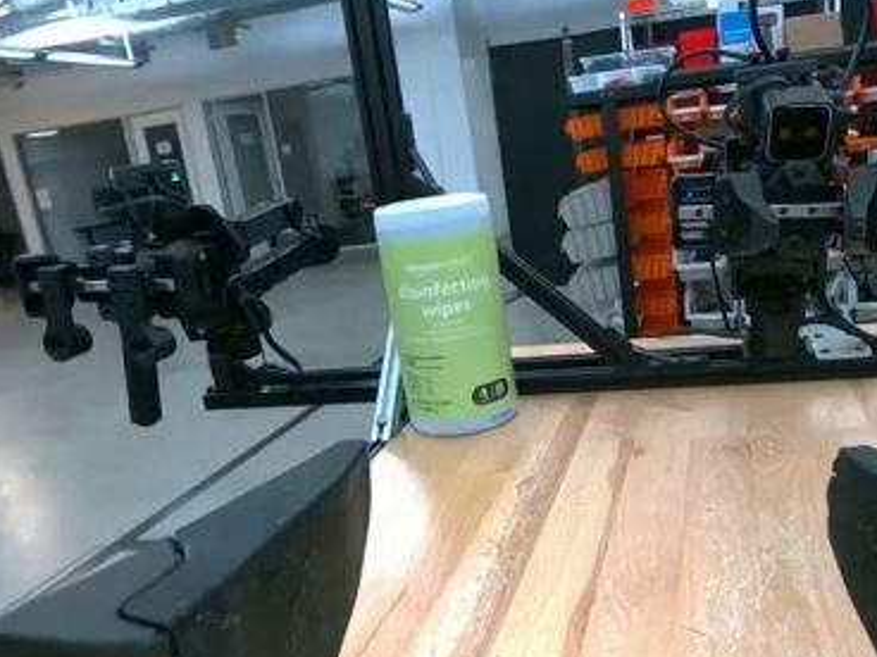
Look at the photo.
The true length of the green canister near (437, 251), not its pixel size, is 211 millimetres.
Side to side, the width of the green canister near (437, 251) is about 99 millimetres.
